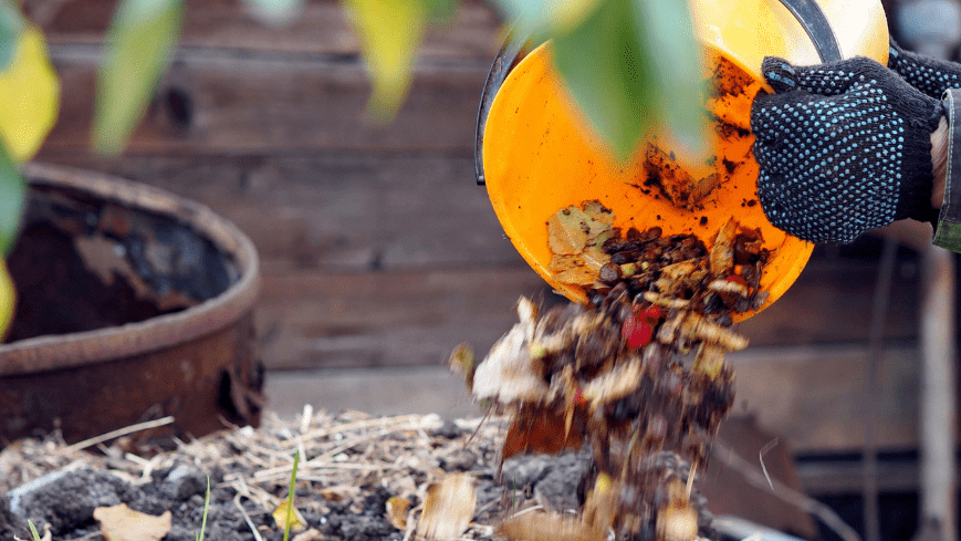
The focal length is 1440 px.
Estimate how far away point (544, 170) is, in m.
0.941
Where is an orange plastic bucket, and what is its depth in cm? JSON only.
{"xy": [733, 44], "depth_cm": 84.5}
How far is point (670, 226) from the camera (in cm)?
97.3
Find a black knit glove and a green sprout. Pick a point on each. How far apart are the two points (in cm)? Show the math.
Black knit glove: at (842, 148), depth: about 83.2 cm
Green sprout: at (289, 513), depth: about 86.0 cm
Gap in the image plane: about 38.9 cm
Depth gap = 86.0 - 83.2 = 2.8 cm
Straight-line distance = sqrt(gap in the image plane^2 + depth gap^2) = sqrt(38.9^2 + 2.8^2) = 39.0 cm
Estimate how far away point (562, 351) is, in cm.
83.9
